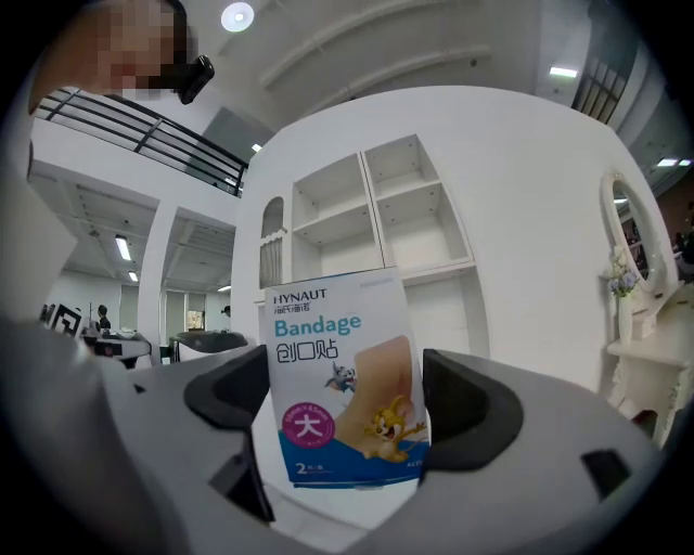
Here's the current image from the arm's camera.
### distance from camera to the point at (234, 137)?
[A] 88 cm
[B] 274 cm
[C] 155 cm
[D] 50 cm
[B]

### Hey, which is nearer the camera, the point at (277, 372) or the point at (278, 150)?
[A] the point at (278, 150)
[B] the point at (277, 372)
[B]

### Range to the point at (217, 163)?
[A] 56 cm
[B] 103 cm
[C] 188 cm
[C]

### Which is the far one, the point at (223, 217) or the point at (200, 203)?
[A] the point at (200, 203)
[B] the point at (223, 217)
[B]

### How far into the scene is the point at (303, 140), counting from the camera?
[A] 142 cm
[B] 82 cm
[A]

